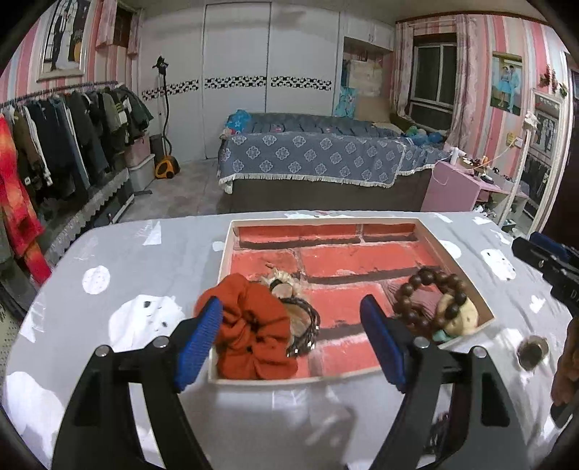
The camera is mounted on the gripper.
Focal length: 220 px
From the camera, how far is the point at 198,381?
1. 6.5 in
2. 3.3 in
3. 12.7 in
1
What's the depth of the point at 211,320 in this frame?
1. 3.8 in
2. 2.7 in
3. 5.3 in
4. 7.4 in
1
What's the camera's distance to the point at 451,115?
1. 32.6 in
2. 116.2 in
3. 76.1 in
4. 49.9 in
3
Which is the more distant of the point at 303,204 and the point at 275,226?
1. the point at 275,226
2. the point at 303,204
2
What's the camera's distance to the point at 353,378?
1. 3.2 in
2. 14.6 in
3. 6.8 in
3
